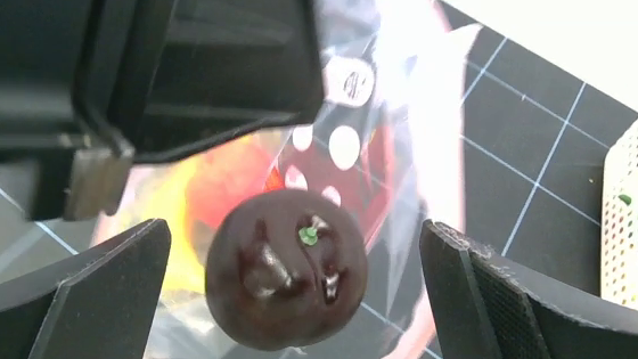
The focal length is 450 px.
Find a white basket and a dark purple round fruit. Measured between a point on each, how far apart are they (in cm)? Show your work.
White basket: at (631, 254), depth: about 35.7 cm
Dark purple round fruit: at (287, 258), depth: about 15.7 cm
Gap in the image plane: about 27.4 cm
Depth gap = 35.7 - 15.7 = 20.0 cm
Total distance = sqrt(gap in the image plane^2 + depth gap^2) = sqrt(27.4^2 + 20.0^2) = 33.9 cm
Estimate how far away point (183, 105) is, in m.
0.093
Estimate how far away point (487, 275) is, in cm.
9.9
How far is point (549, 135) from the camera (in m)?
0.486
